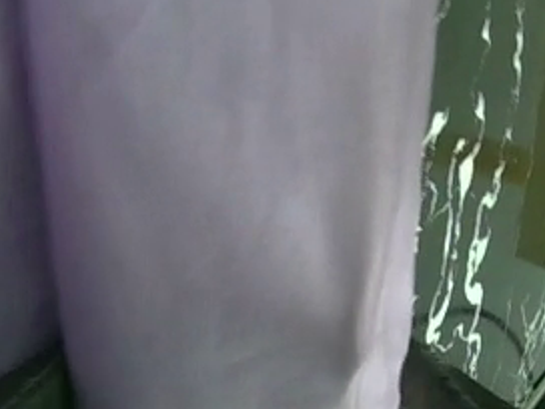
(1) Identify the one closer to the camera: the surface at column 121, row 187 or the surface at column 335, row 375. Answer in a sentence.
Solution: I'd say the surface at column 121, row 187.
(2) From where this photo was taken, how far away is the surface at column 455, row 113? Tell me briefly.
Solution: About 13 inches.
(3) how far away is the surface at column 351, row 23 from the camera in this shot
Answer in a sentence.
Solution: I'd estimate 6 inches.
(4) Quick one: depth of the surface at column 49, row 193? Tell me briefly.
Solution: Around 5 inches.
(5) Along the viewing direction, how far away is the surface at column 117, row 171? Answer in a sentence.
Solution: It's 5 inches away.
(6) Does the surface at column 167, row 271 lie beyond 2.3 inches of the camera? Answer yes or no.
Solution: Yes.
